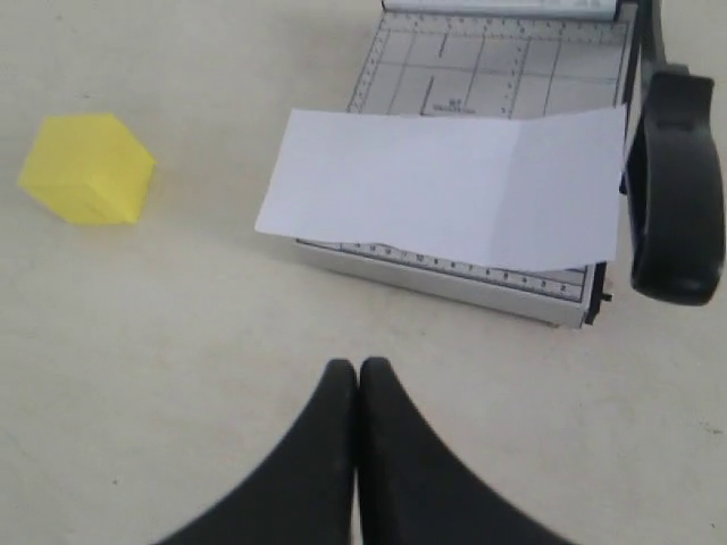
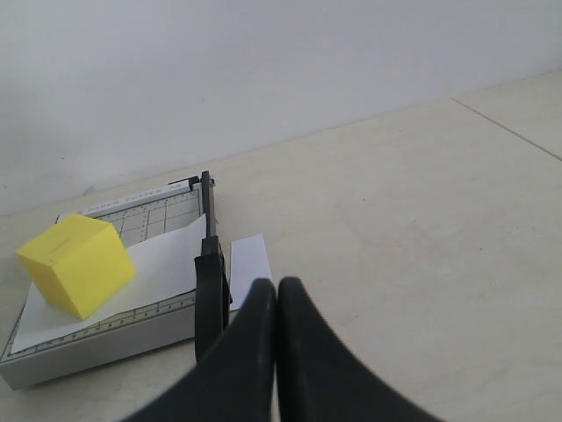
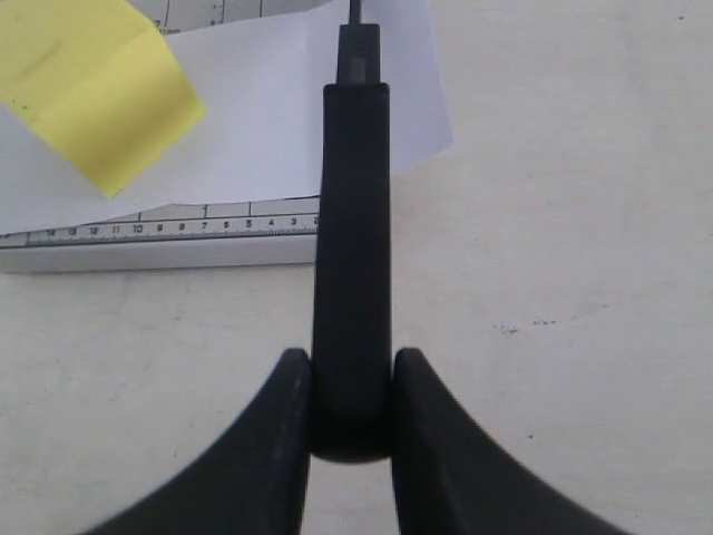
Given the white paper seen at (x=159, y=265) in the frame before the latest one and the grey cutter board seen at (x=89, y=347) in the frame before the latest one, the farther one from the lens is the white paper.
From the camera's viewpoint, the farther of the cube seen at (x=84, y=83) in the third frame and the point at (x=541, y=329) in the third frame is the point at (x=541, y=329) in the third frame.
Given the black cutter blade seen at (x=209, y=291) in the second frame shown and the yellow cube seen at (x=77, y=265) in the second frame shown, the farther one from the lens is the yellow cube.
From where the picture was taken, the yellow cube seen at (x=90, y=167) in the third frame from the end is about 0.396 m away.
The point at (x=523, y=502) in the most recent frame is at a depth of 0.066 m.
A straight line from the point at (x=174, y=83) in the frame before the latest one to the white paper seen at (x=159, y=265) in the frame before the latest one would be 0.302 m long.
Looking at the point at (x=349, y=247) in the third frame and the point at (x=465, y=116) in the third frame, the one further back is the point at (x=465, y=116) in the third frame.
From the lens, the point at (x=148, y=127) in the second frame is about 0.646 m away.
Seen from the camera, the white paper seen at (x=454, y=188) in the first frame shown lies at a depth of 0.349 m.
